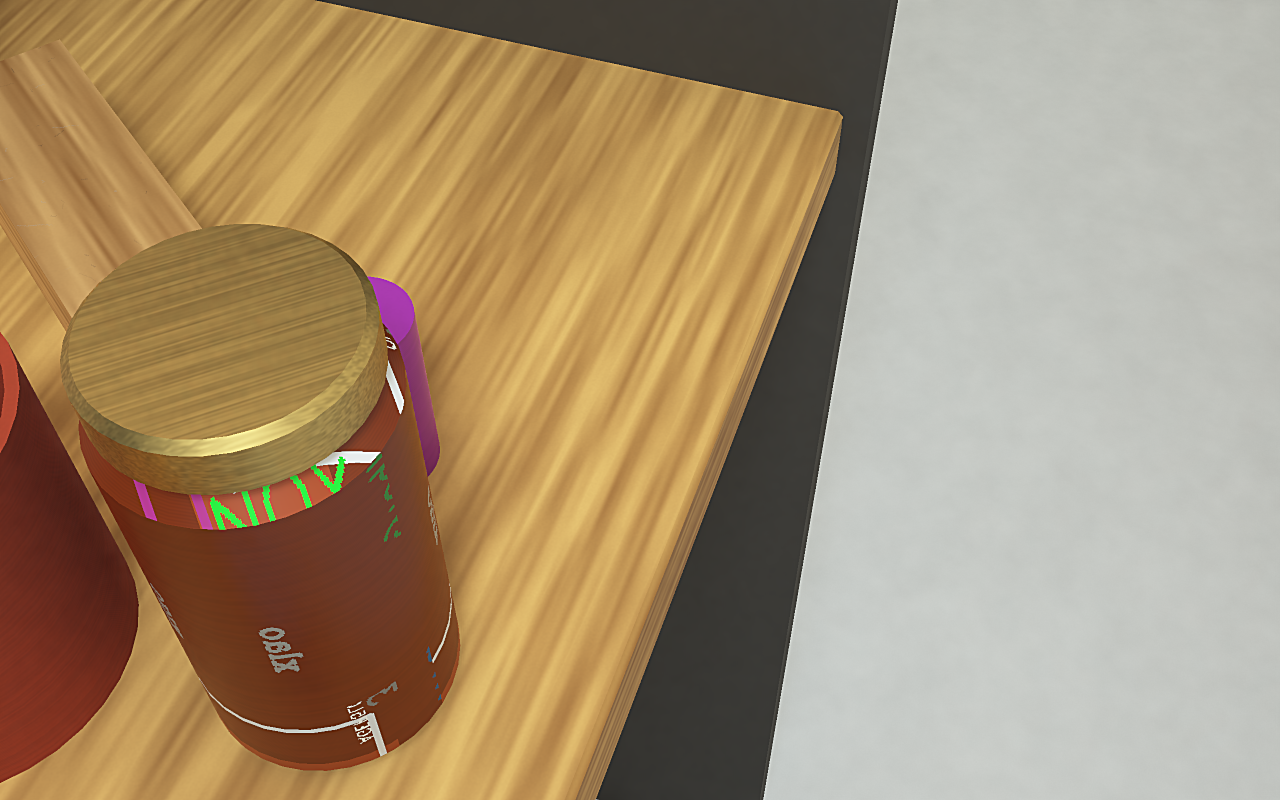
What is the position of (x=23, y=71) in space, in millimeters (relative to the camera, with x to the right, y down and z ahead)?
(-193, -103, 424)

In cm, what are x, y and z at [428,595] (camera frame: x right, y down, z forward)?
(-4.6, 4.3, 29.5)

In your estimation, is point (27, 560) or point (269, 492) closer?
point (269, 492)

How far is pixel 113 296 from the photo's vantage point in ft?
0.809

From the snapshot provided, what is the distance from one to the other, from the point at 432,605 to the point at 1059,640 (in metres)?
0.910

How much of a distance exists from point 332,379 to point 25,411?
92 millimetres

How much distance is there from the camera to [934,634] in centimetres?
111.2

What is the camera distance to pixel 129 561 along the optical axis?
1.177ft

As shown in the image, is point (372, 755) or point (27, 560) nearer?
point (27, 560)

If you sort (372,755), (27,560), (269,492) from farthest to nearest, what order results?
(372,755)
(27,560)
(269,492)

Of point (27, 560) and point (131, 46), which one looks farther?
point (131, 46)

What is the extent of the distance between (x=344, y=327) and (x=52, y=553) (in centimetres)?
10.5

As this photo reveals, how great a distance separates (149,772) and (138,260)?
0.444 feet

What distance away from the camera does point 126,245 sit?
0.375 meters

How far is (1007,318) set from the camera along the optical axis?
1.336 m

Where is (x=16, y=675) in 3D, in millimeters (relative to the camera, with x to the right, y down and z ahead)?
(-138, 61, 300)

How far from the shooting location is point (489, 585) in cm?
35.4

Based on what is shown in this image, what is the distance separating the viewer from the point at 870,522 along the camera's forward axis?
1.182 meters

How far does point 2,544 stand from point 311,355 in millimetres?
93

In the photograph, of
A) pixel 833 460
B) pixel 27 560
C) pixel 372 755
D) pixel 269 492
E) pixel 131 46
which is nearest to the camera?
pixel 269 492

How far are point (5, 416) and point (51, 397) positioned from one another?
0.405ft

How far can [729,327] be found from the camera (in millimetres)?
412

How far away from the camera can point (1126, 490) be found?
3.949 feet
